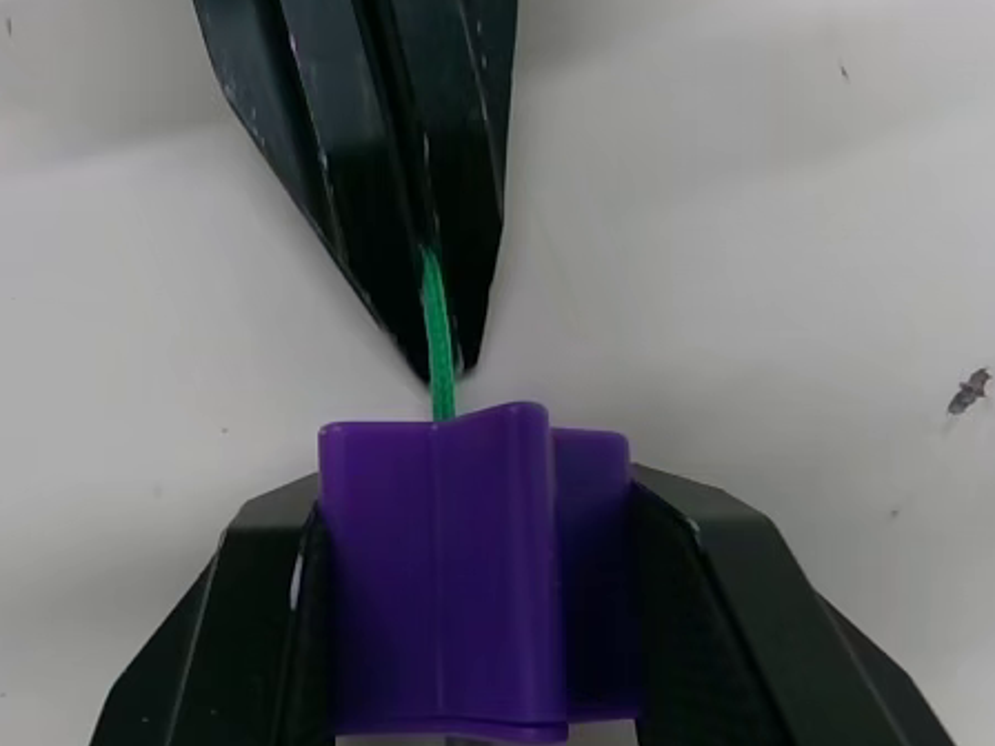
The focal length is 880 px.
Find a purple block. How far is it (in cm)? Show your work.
Position in the image: (465, 638)
Opposite edges: (471, 415), (484, 734)
Size in the image = √((484 - 471)² + (734 - 415)²) = 319 px
Actual size ≈ 2.9 cm
Depth = focal length × actual size / size in the image = 880 × 2.9 / 319 = 8.0 cm
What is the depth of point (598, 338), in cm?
10.5
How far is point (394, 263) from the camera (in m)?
0.096
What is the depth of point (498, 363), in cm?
10.3
